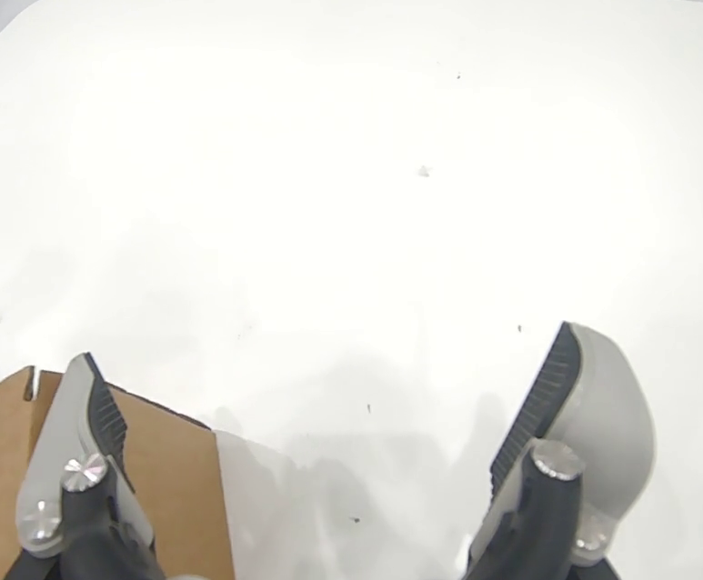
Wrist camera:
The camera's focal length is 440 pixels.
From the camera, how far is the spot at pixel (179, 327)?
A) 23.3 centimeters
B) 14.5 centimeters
A
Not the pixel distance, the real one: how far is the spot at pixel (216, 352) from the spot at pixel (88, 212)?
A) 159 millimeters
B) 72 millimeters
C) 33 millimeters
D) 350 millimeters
A
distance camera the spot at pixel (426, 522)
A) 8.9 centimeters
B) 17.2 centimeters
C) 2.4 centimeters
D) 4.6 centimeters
B
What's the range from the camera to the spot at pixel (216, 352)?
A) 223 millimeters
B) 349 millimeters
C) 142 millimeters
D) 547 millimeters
A
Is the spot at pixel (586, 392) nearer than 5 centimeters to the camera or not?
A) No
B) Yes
A
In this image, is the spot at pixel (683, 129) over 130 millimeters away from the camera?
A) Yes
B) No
A
